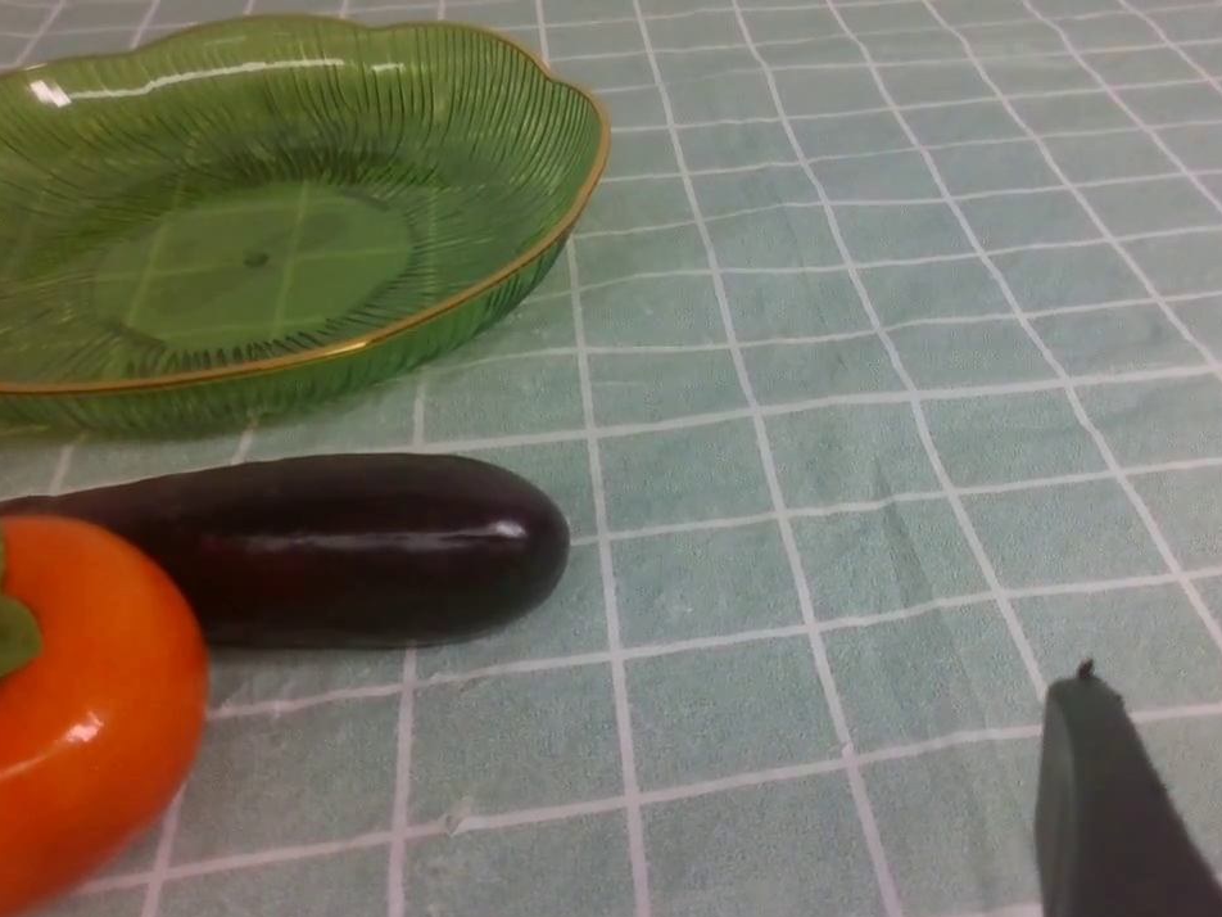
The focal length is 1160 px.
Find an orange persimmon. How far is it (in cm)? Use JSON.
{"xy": [54, 718], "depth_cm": 20.6}
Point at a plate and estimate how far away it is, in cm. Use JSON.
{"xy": [299, 387], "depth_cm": 32.2}
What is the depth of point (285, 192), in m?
0.449
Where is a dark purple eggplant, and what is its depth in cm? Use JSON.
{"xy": [338, 546], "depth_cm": 26.0}
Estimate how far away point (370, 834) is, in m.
0.245
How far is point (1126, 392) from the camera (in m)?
0.358
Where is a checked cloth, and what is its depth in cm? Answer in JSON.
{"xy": [888, 387], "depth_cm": 36.0}
